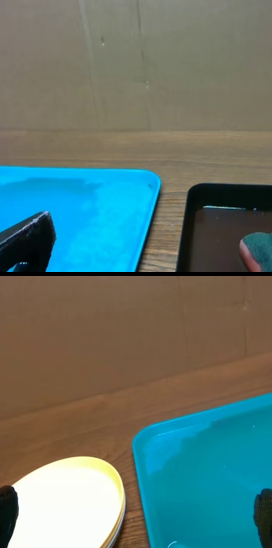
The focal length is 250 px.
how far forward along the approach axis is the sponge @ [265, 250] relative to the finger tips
about 0.117 m
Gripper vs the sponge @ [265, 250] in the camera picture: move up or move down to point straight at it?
down
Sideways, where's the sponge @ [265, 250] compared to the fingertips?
right: 0.103 m
